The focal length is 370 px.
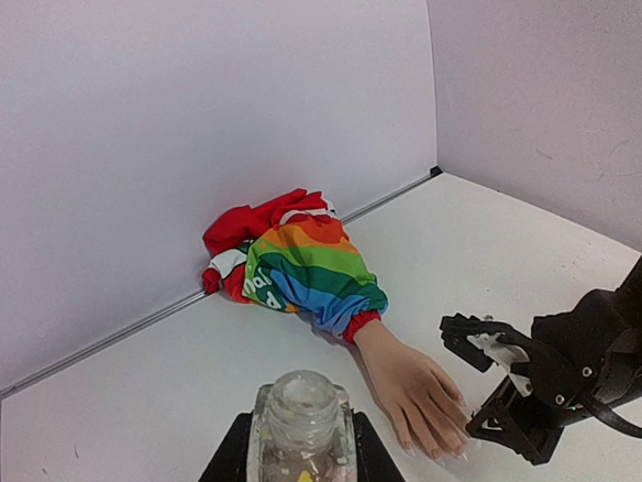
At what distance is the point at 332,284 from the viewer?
524 mm

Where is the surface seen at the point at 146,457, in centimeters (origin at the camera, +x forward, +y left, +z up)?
(38.6, 21.8, -27.6)

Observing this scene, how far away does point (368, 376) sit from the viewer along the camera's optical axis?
460 mm

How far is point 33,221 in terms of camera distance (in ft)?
1.511

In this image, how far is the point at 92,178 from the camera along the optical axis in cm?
49.9

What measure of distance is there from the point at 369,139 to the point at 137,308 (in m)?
0.592

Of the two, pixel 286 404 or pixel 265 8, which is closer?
pixel 286 404

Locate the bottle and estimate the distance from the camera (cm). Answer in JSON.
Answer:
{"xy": [300, 419], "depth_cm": 7.5}

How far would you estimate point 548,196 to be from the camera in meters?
0.722

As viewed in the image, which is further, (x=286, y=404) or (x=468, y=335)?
(x=468, y=335)

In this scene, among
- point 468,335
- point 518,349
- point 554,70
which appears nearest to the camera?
point 518,349

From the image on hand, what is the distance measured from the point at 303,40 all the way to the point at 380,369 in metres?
0.559

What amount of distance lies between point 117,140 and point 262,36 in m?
0.296

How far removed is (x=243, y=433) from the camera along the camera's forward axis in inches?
3.13

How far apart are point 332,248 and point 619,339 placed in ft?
1.426

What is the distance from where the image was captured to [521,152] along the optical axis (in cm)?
73.5

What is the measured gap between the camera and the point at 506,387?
0.904 ft

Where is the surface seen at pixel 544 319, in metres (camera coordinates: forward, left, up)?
(0.201, -0.139, -0.049)
